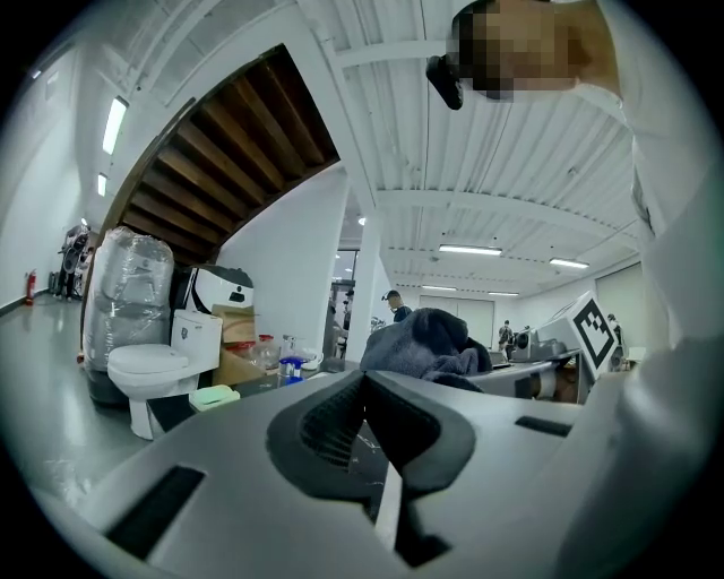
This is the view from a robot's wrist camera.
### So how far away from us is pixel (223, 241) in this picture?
Roughly 67.8 inches.

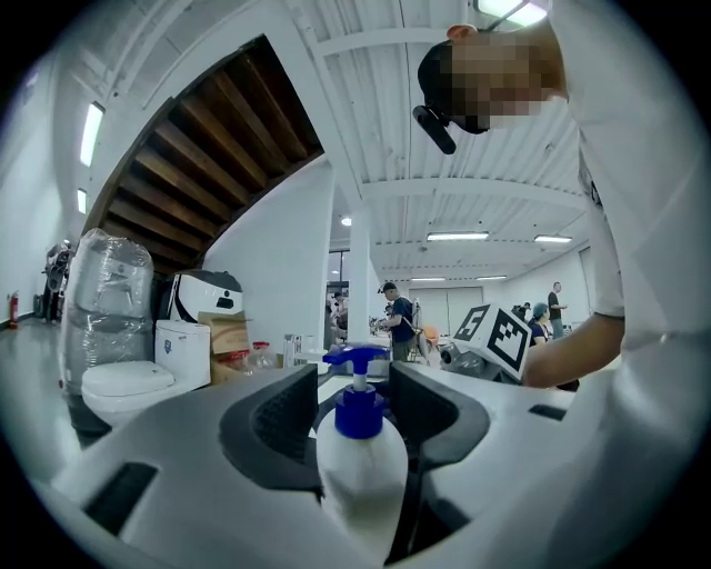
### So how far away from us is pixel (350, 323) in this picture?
Roughly 79.0 inches.

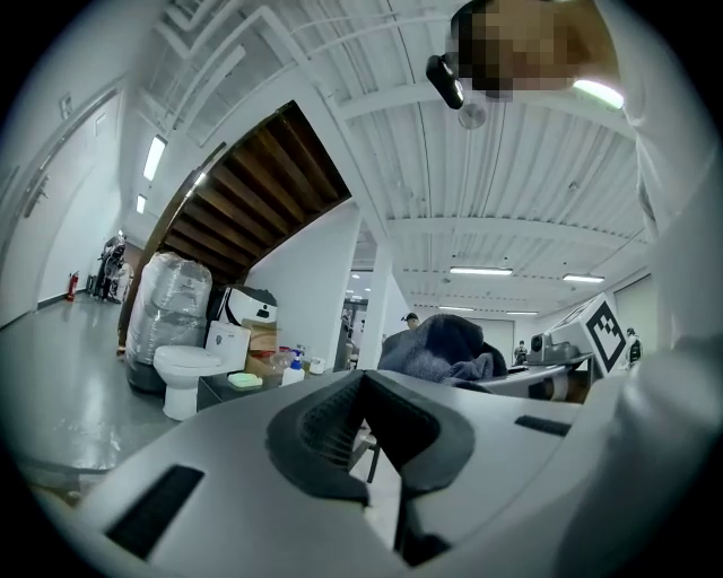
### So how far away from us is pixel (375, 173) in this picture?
Roughly 68.3 inches.

